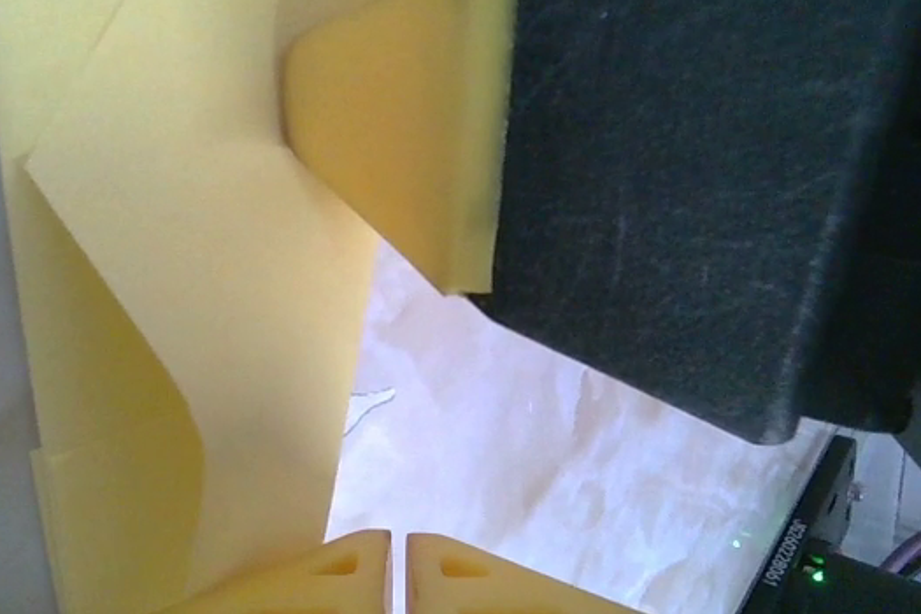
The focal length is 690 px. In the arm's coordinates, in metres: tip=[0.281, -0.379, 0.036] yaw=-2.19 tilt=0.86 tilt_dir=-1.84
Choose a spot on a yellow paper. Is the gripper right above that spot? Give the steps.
Yellow paper: pixel (192, 427)
Going straight down, the gripper lands at: (325, 528)
Error right in the image ≈ -0.021 m
Error up in the image ≈ 0.021 m
Image right, in the arm's axes = (cos(yaw), sin(yaw)) = (cos(-2.19), sin(-2.19)) = (-0.580, -0.814)
Image up, in the arm's axes = (-sin(yaw), cos(yaw)) = (0.814, -0.580)
Move = error right * image right + error up * image up = -0.021 * (-0.580, -0.814) + 0.021 * (0.814, -0.580) = (0.029, 0.005) m
New position = tip + move = (0.281, -0.379) + (0.029, 0.005) = (0.310, -0.374) m
Distance to move = sqrt(0.029^2 + 0.005^2) = 0.029 m
Lined up (within 0.02 m)? 0.029 >= 0.02, so no
